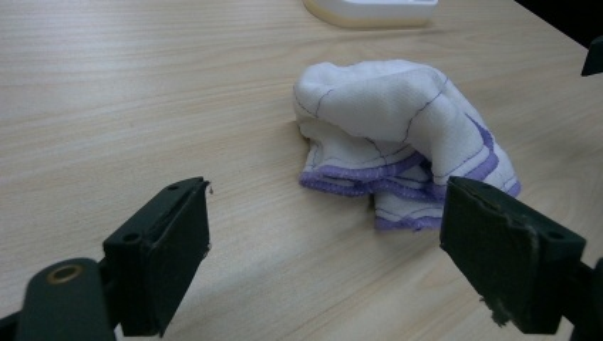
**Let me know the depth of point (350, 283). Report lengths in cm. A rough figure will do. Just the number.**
14

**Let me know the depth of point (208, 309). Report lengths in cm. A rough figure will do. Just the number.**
12

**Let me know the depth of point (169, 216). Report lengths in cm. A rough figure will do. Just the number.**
7

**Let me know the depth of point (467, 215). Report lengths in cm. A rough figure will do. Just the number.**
8

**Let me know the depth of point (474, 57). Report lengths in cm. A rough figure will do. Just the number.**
35

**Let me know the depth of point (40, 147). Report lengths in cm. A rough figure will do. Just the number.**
14

